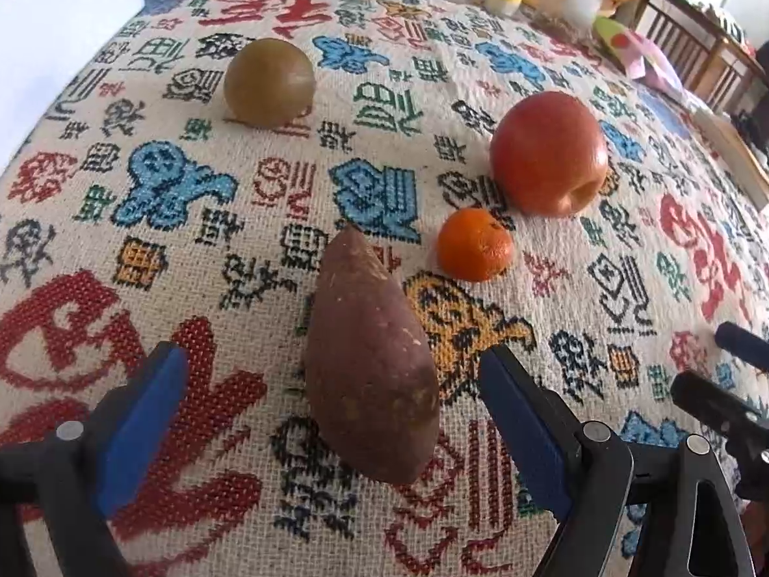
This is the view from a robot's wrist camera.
Operator: quick check: the brown sweet potato or the small yellow-capped container closer to cam?
Robot: the brown sweet potato
Operator: Teleop here, how wide is the brown sweet potato so I can set the jaws?
Robot: 3.8 cm
Operator: how far away is the round fruit at (550, 160) from the camera in this shot
Robot: 16.6 cm
Operator: Between the brown sweet potato at (373, 395) and the small yellow-capped container at (503, 2), how far is it?
Robot: 51.9 cm
